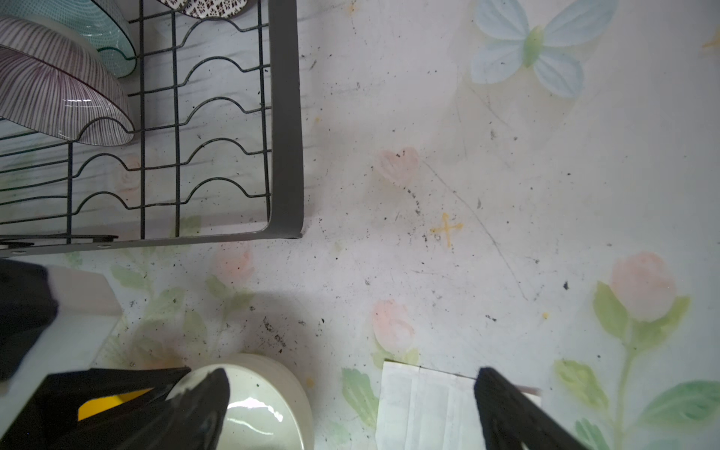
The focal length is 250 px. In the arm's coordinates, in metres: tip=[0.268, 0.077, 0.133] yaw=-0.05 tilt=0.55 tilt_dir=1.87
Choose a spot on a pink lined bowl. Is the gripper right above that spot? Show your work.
Pink lined bowl: at (58, 98)
Where the gripper would land: (380, 308)
Error right in the picture: about -0.305 m
Error up in the picture: about 0.186 m
Picture right, in the arm's axes = (cos(yaw), sin(yaw)) = (cos(-0.05), sin(-0.05)) = (0.999, -0.050)
Picture up, in the arm's axes = (-sin(yaw), cos(yaw)) = (0.050, 0.999)
Move = error right * picture right + error up * picture up = -0.305 * (0.999, -0.050) + 0.186 * (0.050, 0.999) = (-0.295, 0.201) m
New position = tip + move = (0.268, 0.077) + (-0.295, 0.201) = (-0.027, 0.278) m
Distance to move = sqrt((-0.295)^2 + 0.201^2) = 0.357 m
Lined up (within 0.02 m)? 0.357 >= 0.02, so no
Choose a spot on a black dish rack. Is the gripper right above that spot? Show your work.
Black dish rack: at (286, 116)
Where the gripper would land: (380, 308)
Error right in the picture: about -0.060 m
Error up in the picture: about 0.135 m
Picture right, in the arm's axes = (cos(yaw), sin(yaw)) = (cos(-0.05), sin(-0.05)) = (0.999, -0.050)
Picture up, in the arm's axes = (-sin(yaw), cos(yaw)) = (0.050, 0.999)
Move = error right * picture right + error up * picture up = -0.060 * (0.999, -0.050) + 0.135 * (0.050, 0.999) = (-0.053, 0.138) m
New position = tip + move = (0.268, 0.077) + (-0.053, 0.138) = (0.215, 0.215) m
Distance to move = sqrt((-0.053)^2 + 0.138^2) = 0.148 m
Lined up (within 0.02 m)? 0.148 >= 0.02, so no
